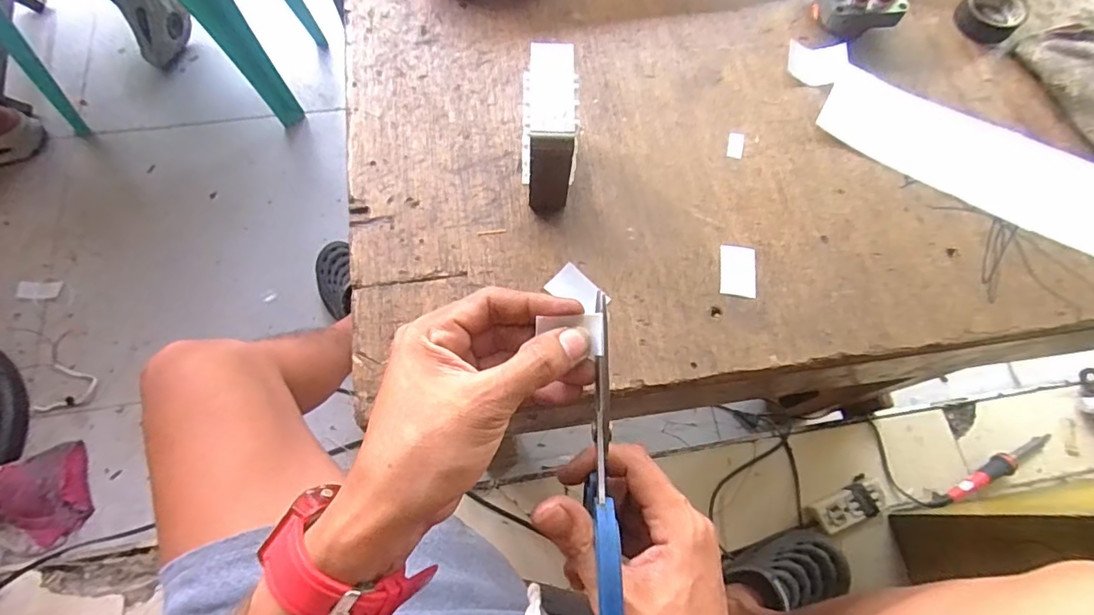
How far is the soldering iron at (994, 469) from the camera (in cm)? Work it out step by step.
Opposite edges: (938, 497), (1048, 441)
Actual size across the view ≈ 17.8 cm
Size in the image = √((1048 − 938)² + (497 − 441)²) = 123 px
Focal length ≈ 520 px
Depth = focal length × actual size ÷ size in the image = 520 × 17.8 ÷ 123 = 75.3 cm
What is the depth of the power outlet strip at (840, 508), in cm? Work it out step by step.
Opposite edges: (810, 521), (879, 481)
Actual size across the view ≈ 11.4 cm
Size in the image = √((879 − 810)² + (521 − 481)²) = 80 px
Depth = focal length × actual size ÷ size in the image = 520 × 11.4 ÷ 80 = 74.1 cm
